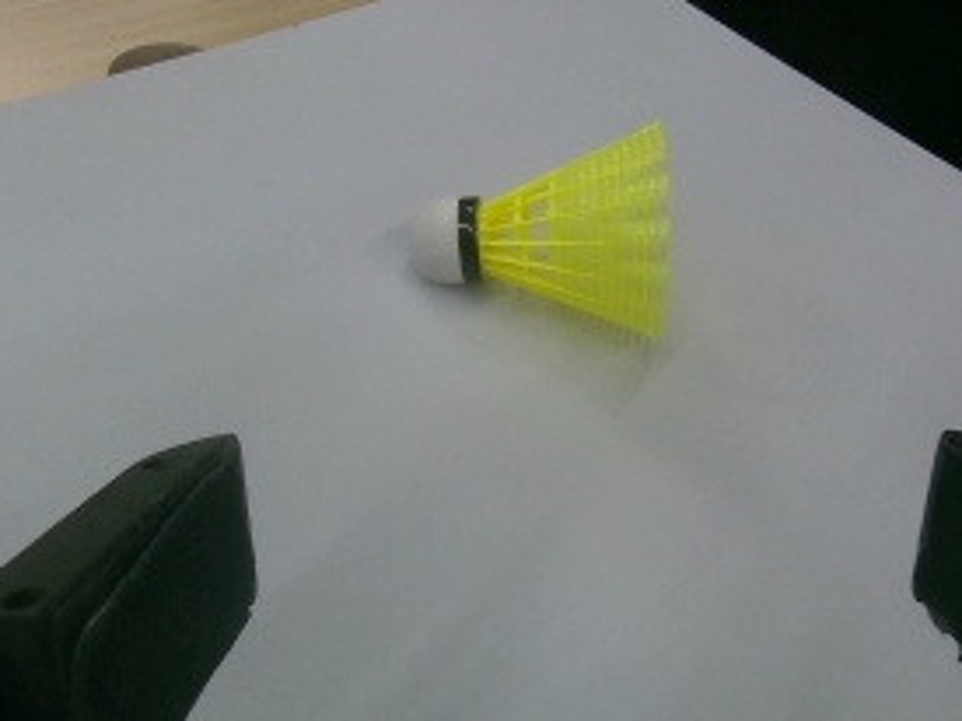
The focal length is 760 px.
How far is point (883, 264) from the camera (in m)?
0.305
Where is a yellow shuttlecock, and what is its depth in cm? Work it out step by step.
Pixel: (564, 236)
Edges: (411, 229), (666, 229)
Size in pixels = 666 - 411 = 255 px
Physical size ~ 7.8 cm
Depth = focal length * physical size / size in pixels = 760 * 7.8 / 255 = 23.2 cm
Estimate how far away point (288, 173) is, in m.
0.267
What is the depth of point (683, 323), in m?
0.263
